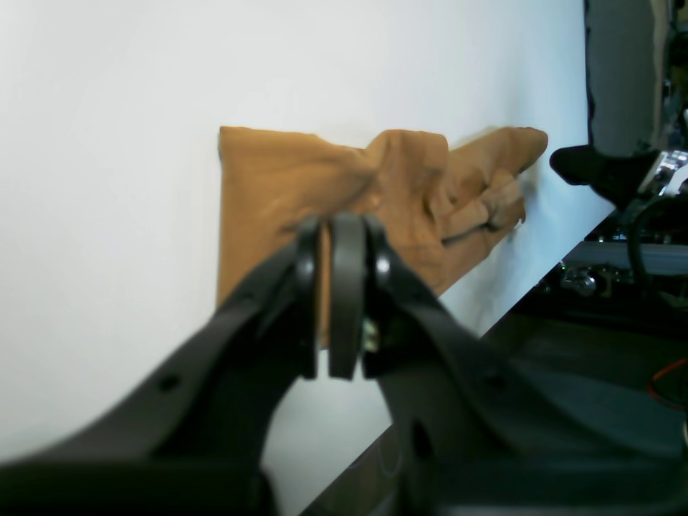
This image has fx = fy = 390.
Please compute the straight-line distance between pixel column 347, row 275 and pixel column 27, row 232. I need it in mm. 152 mm
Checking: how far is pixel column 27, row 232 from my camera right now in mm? 162 mm
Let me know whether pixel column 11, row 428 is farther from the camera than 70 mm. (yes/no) yes
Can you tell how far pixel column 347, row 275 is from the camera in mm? 96 mm
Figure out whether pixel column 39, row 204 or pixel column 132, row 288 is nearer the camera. pixel column 39, row 204
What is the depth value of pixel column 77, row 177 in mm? 174 mm
